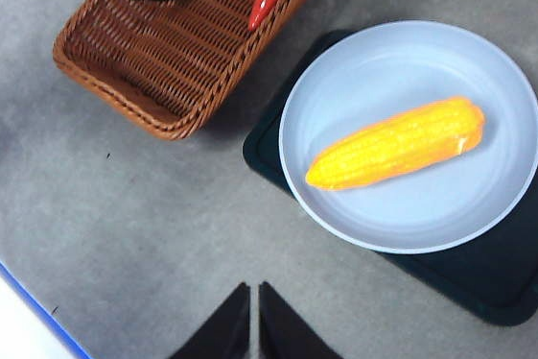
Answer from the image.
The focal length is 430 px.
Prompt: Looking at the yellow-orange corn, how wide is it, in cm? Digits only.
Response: 4

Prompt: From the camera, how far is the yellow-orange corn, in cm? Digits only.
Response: 33

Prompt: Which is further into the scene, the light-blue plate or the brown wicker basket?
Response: brown wicker basket

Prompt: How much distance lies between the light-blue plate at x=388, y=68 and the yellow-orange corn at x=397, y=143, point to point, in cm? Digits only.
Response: 10

